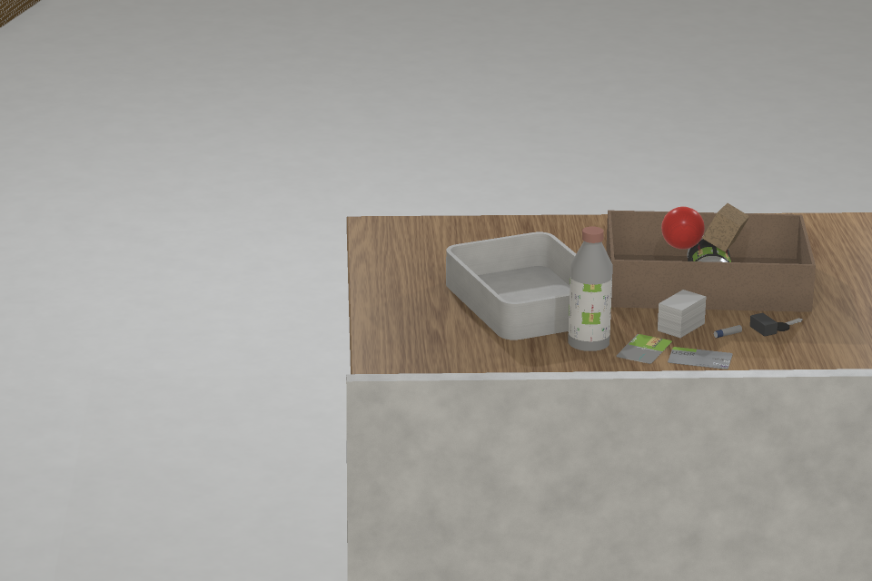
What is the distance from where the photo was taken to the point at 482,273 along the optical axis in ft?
12.33

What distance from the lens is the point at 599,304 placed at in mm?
3491

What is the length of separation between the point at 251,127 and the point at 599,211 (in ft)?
3.45

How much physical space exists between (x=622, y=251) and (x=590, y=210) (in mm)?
2144

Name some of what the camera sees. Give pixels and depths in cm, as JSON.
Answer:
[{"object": "block", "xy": [681, 313], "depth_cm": 354.6}, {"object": "card", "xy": [644, 349], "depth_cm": 352.4}]

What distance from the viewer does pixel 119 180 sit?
6.12m

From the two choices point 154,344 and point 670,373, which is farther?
point 154,344

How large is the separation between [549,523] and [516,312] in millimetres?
558

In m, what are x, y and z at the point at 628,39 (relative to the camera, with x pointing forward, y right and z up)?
(7.200, 0.562, 0.734)

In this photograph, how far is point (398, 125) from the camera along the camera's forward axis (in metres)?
6.51

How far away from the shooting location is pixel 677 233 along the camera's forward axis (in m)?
3.70

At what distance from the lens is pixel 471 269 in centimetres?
374.8

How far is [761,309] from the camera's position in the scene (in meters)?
3.65

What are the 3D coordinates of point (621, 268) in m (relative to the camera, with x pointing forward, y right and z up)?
(3.633, 0.274, 0.033)

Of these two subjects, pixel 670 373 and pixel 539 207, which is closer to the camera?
pixel 670 373

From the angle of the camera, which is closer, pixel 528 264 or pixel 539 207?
pixel 528 264

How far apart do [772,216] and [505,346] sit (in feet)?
1.76

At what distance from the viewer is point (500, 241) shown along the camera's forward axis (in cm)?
375.0
